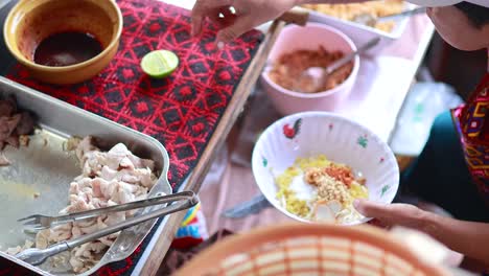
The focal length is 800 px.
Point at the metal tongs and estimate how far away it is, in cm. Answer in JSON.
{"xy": [78, 216], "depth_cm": 84.3}
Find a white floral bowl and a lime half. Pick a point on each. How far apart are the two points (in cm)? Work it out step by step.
White floral bowl: pixel (329, 145), depth ≈ 105.8 cm
Lime half: pixel (159, 63), depth ≈ 100.0 cm
Difference in the image plane ≈ 24.2 cm
Depth difference = 105.8 - 100.0 = 5.8 cm
Total distance = sqrt(difference in the image plane^2 + depth difference^2) = sqrt(24.2^2 + 5.8^2) = 24.9 cm
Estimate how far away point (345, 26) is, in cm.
117.5
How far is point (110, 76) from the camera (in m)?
1.002
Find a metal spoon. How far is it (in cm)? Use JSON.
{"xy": [326, 71], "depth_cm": 114.6}
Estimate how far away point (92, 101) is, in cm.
97.9
